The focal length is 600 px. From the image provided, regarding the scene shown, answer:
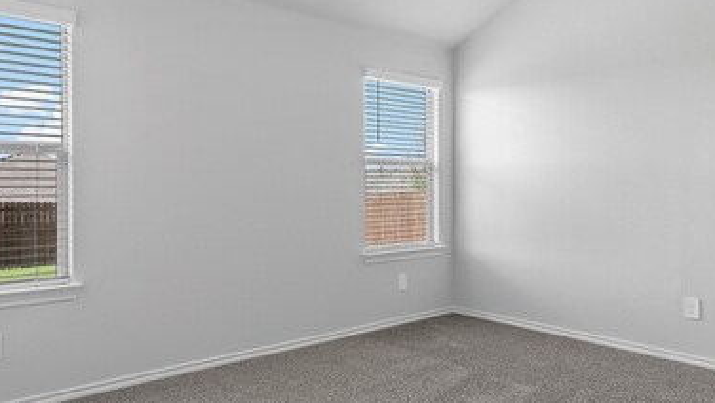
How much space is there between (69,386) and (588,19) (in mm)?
3881

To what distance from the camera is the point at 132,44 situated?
10.4 ft

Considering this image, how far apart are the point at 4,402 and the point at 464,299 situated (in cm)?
335

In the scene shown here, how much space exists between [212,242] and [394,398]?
138cm

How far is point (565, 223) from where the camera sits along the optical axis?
14.1 ft

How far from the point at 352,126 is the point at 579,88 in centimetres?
160

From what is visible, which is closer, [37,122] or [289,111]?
[37,122]

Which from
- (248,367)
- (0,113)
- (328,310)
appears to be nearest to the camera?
(0,113)

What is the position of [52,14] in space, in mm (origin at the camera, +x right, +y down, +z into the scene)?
(-1501, -921, 2890)

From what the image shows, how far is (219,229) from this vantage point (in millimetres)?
3603

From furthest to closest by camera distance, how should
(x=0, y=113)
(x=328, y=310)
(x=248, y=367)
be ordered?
1. (x=328, y=310)
2. (x=248, y=367)
3. (x=0, y=113)

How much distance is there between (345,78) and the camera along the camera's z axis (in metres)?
4.26

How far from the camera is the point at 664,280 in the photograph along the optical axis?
150 inches

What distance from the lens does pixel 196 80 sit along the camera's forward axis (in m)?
3.45

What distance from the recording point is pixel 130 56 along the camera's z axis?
318cm

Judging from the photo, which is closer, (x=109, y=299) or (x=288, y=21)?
(x=109, y=299)

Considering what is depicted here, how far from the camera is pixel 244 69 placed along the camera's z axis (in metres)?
3.68

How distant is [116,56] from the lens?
3.13m

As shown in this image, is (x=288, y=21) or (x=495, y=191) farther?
(x=495, y=191)

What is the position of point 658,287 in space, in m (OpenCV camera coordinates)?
(1.88, 0.54, 3.84)

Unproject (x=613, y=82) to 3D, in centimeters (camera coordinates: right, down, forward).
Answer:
(169, -79, 400)

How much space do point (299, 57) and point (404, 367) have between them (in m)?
2.08

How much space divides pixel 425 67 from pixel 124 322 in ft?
9.62
